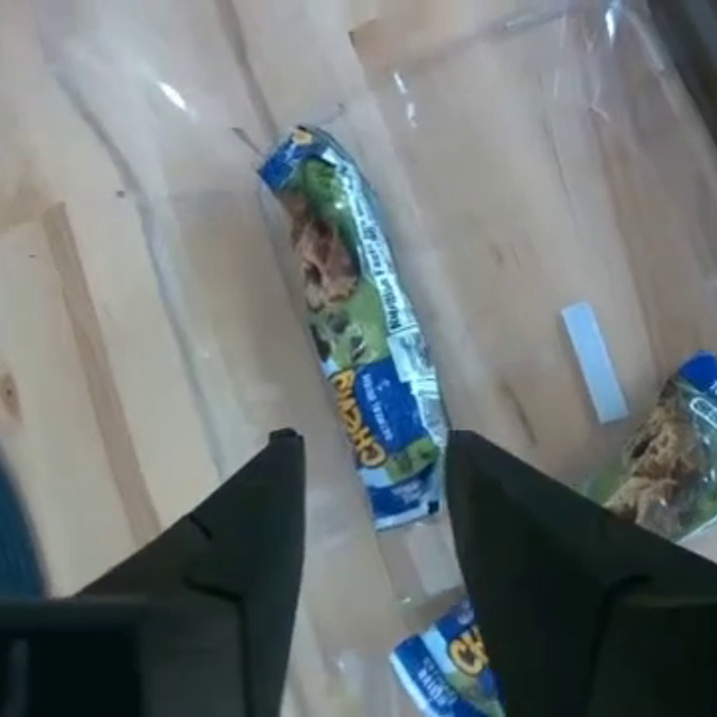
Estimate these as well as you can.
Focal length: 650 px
The actual length of the blue-and-green bar is close to 0.14 meters.
The real width of the blue-and-green bar is roughly 0.03 meters.
